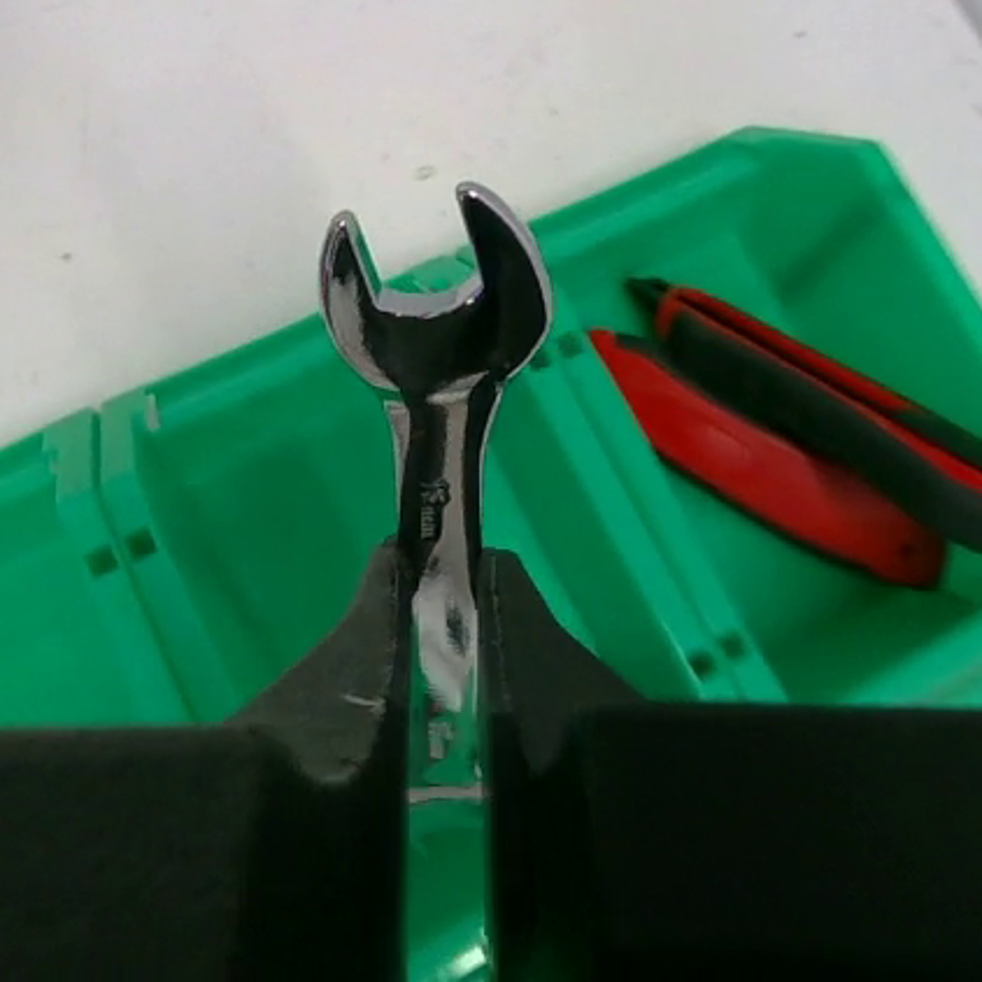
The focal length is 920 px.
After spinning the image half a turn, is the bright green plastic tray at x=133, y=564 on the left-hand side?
no
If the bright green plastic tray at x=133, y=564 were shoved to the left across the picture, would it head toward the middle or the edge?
the edge
